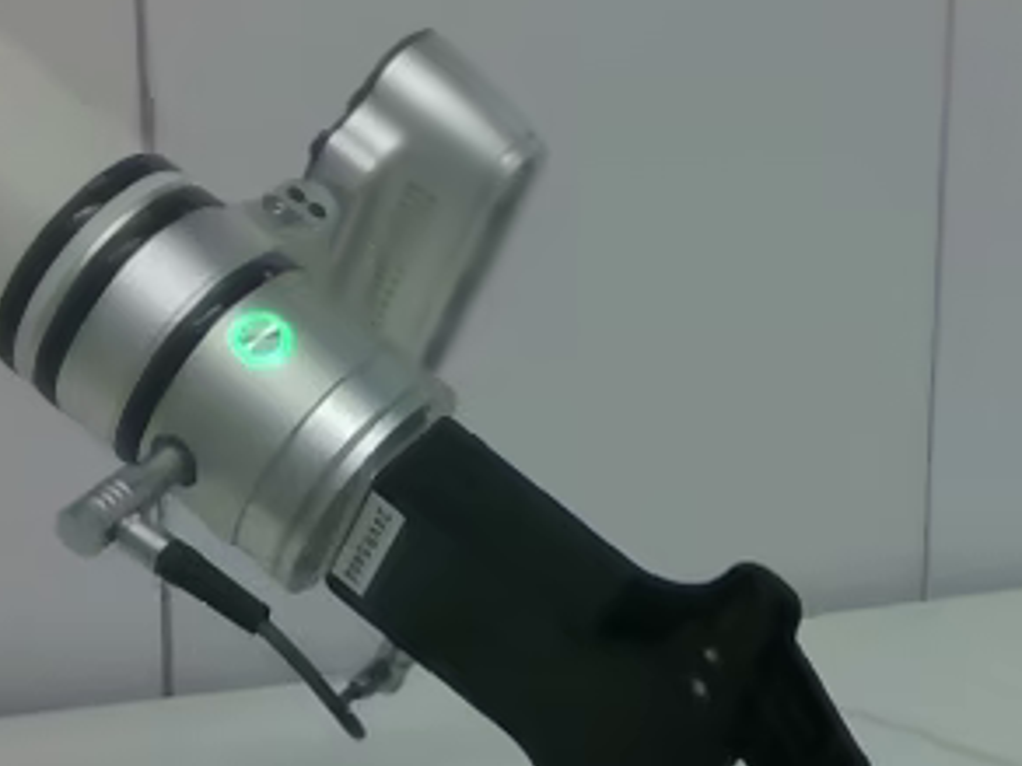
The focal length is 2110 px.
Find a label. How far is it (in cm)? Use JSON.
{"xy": [369, 547], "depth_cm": 46.4}
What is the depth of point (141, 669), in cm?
81.5
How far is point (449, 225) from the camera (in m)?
0.498
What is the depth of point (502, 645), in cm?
45.8
